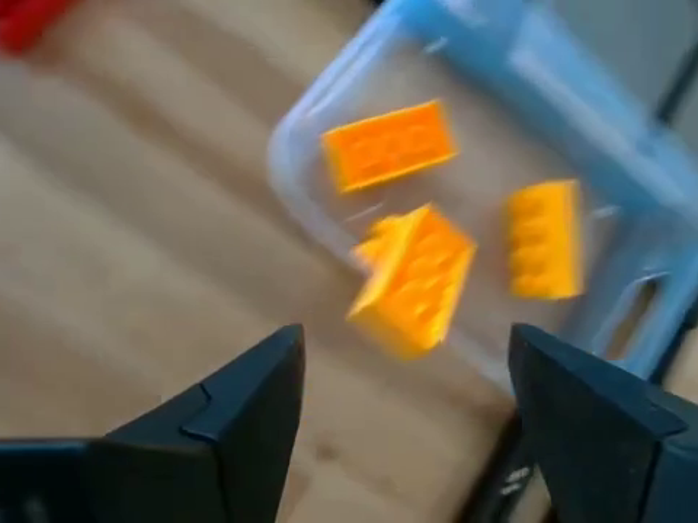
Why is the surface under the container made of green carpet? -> It isn't green carpet; the surface looks like light brown wood.
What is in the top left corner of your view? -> It is part of a blurry red object, mostly cut off by the edge of the view.
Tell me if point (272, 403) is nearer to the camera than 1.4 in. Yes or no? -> No.
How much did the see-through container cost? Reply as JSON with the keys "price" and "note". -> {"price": null, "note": "The price can't be told from the photo."}
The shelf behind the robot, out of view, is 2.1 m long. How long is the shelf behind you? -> The shelf behind me is 2.1 m long.
